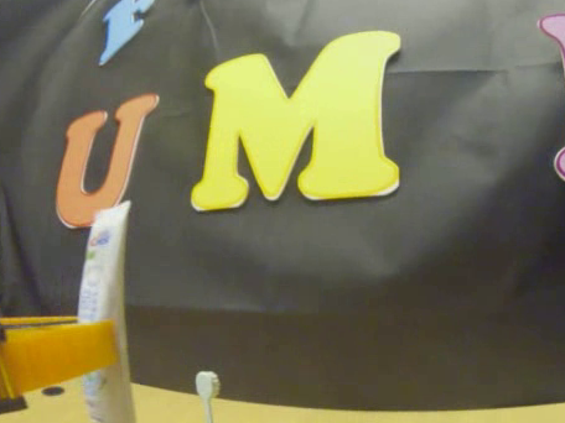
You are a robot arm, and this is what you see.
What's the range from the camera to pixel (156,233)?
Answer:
66.6cm
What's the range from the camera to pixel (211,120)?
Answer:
68.3cm
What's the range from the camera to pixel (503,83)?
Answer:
46.8cm
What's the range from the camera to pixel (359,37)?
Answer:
59.1cm
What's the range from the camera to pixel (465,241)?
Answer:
46.4cm
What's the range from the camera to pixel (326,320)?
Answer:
54.1cm
